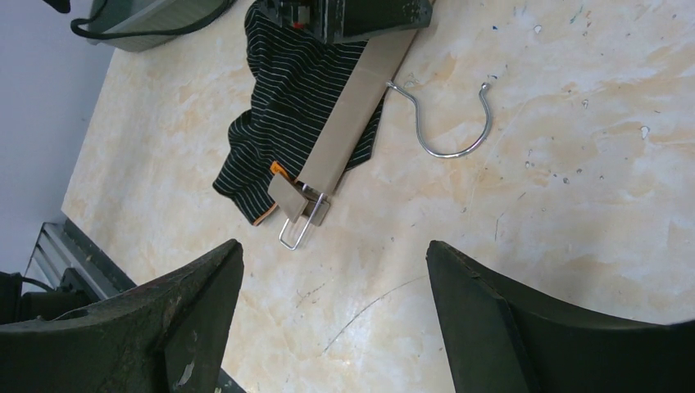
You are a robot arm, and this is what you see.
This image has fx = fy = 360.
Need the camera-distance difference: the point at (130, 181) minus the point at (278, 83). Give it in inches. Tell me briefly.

The point at (130, 181) is 7.9 inches farther back.

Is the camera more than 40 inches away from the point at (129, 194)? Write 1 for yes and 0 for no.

0

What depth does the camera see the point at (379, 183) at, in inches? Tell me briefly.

Somewhere near 9.9 inches.

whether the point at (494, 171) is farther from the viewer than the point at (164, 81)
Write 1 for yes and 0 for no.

0

